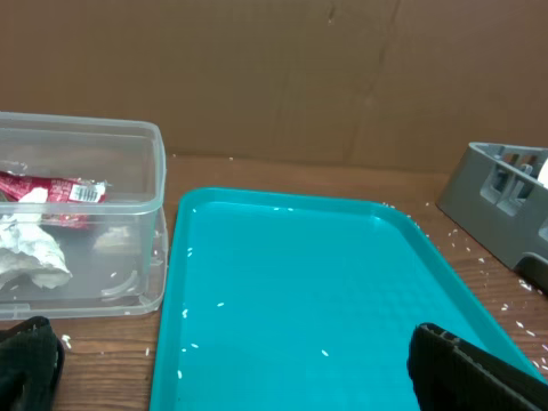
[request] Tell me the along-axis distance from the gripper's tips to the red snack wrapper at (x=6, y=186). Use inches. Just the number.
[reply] 10.9
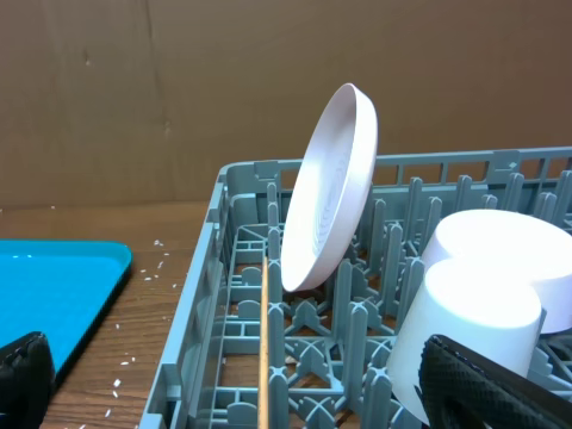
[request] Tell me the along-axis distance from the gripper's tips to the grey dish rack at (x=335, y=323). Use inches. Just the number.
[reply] 6.8
